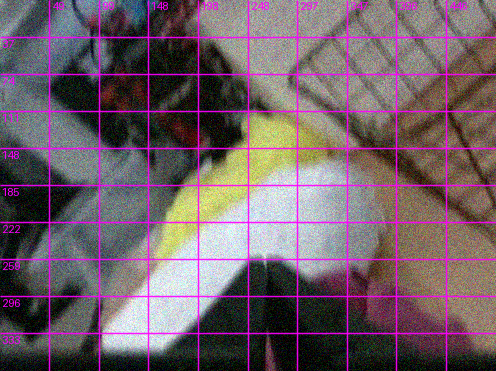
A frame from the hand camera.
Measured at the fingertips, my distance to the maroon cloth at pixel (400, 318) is 11 cm.
